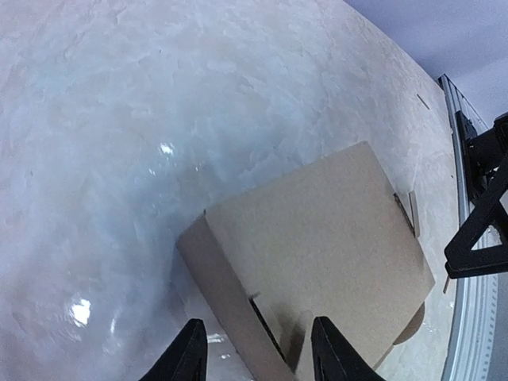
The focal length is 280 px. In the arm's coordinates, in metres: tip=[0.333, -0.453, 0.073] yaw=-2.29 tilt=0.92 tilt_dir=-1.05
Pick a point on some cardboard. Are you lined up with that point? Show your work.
Cardboard: at (318, 240)
Spot straight below the gripper: (251, 328)
Offset right in the picture ≈ 0.029 m
Offset up in the picture ≈ 0.036 m
Picture right, in the arm's axes = (cos(yaw), sin(yaw)) = (cos(-2.29), sin(-2.29)) = (-0.659, -0.752)
Picture up, in the arm's axes = (-sin(yaw), cos(yaw)) = (0.752, -0.659)
Move = offset right * picture right + offset up * picture up = 0.029 * (-0.659, -0.752) + 0.036 * (0.752, -0.659) = (0.008, -0.046) m
New position = tip + move = (0.333, -0.453) + (0.008, -0.046) = (0.341, -0.499) m
Distance to move = sqrt(0.008^2 + (-0.046)^2) = 0.047 m
Lined up (within 0.02 m)? 0.047 >= 0.02, so no
